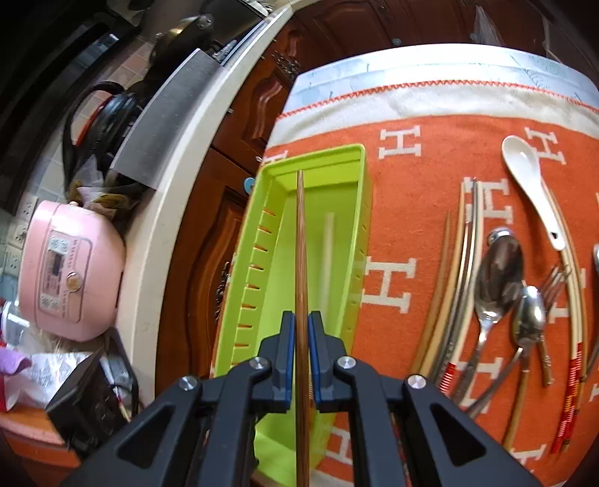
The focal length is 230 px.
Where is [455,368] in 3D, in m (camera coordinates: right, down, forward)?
(0.112, 0.080, 0.125)

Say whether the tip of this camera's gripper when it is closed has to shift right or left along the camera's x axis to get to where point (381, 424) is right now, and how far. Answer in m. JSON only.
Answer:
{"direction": "right", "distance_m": 0.021}

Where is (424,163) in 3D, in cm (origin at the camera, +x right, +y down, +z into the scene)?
(11.8, -9.0, 18.2)

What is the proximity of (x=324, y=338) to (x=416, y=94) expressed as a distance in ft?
0.958

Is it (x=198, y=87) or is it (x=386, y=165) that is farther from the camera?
(x=198, y=87)

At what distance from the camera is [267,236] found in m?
0.242

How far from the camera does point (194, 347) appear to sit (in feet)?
1.067

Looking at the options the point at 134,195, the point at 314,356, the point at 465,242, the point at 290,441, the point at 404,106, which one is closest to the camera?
the point at 314,356

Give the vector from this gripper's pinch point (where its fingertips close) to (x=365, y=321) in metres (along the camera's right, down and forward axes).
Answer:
(0.053, 0.015, 0.049)

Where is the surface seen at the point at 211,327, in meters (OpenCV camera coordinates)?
(-0.150, 0.117, 0.355)

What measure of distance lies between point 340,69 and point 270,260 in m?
0.358

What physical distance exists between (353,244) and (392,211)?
0.224 feet

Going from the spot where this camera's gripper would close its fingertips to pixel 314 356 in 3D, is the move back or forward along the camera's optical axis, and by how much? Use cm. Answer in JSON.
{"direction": "back", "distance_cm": 4.5}

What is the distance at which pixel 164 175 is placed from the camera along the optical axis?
0.983ft

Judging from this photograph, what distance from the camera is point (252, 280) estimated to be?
22.7cm

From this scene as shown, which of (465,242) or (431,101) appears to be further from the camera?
(431,101)

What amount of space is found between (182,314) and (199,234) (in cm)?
12.8

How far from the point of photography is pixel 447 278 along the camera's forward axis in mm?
150

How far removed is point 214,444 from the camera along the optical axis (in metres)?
0.041

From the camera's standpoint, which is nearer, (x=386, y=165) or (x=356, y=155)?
(x=356, y=155)

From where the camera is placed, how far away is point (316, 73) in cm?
33.3

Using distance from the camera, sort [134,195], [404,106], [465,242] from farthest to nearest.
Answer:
1. [134,195]
2. [404,106]
3. [465,242]

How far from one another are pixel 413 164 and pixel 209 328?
1.224 feet

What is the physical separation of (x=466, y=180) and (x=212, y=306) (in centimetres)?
38.8

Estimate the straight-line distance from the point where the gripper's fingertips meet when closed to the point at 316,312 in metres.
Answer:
0.016

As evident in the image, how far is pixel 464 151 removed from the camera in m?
0.160

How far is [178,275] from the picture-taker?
30.5cm
